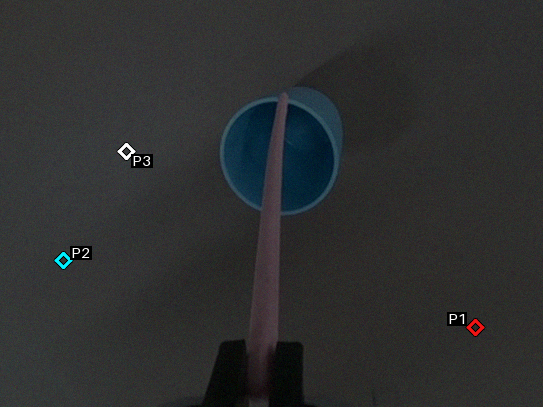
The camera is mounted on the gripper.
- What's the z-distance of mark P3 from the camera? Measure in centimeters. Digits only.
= 49.7
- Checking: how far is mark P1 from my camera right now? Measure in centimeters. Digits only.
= 48.5
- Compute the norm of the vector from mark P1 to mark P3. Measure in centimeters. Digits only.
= 34.1
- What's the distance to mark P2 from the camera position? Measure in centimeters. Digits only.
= 55.5
